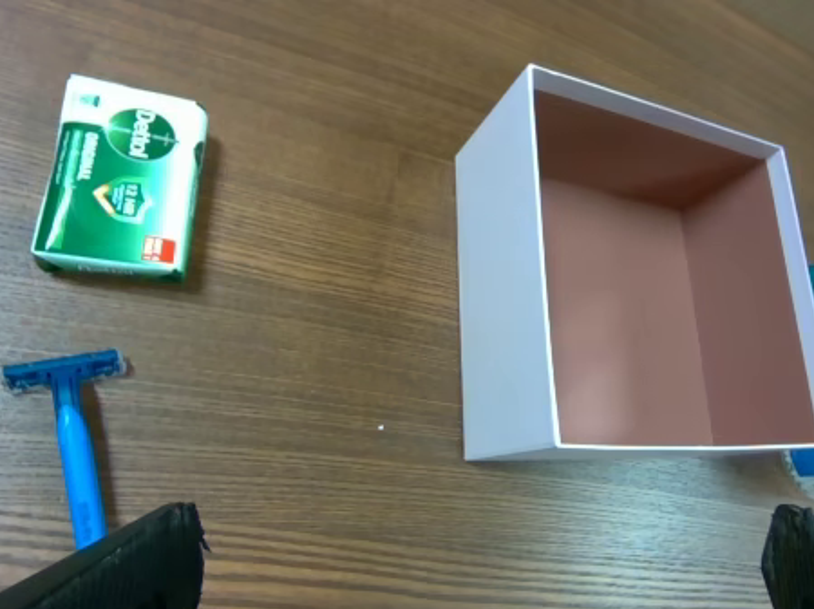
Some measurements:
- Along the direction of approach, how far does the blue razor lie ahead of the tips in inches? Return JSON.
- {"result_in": 4.6}
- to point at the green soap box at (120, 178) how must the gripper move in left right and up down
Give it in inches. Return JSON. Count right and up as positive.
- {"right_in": -6.3, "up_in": 0.7}
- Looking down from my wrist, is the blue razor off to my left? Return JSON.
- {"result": true}
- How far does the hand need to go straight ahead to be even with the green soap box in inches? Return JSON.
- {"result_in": 7.3}
